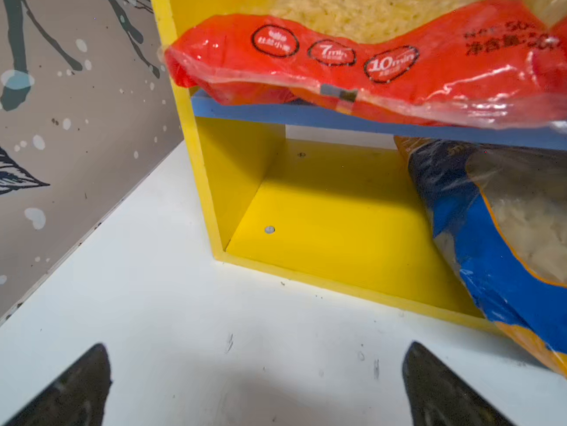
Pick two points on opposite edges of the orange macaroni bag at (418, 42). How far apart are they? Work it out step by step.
Real size ≈ 14.2 cm
Endpoints: (189, 30), (561, 51)
Size in the image = sqrt((561 - 189)^2 + (51 - 30)^2) = 373 px
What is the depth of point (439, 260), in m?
0.235
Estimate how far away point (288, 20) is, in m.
0.142
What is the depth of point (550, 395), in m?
0.171
